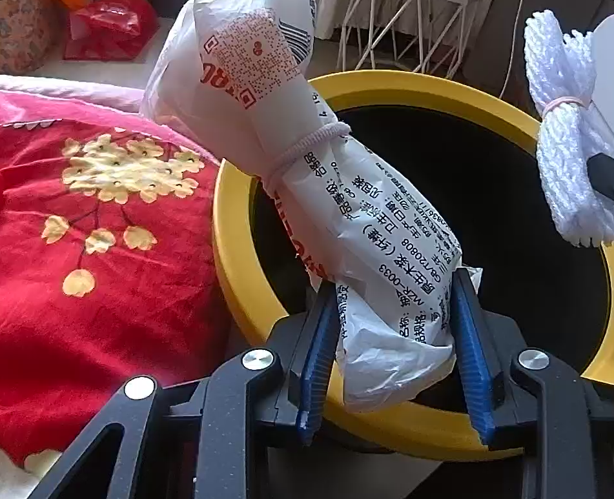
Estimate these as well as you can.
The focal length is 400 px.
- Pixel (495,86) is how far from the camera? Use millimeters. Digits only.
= 1227
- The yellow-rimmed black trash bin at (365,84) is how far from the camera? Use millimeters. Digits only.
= 270
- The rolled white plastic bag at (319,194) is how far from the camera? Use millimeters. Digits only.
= 107
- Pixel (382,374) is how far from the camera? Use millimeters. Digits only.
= 109
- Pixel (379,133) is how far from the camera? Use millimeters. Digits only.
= 296
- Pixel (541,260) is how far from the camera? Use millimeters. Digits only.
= 281
